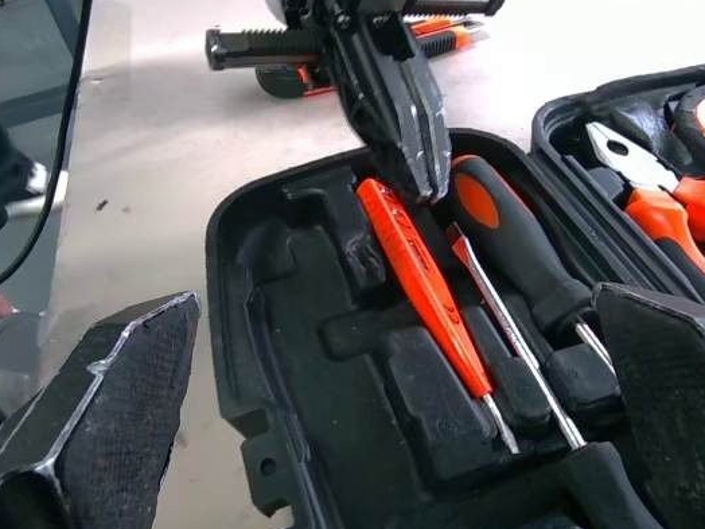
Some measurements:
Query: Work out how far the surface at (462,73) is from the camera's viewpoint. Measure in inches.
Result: It's roughly 12.2 in from the lens.
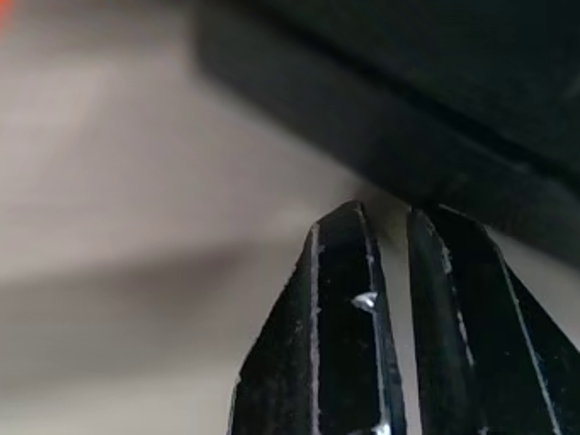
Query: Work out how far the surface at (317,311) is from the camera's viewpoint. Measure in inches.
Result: It's roughly 2.7 in from the lens.
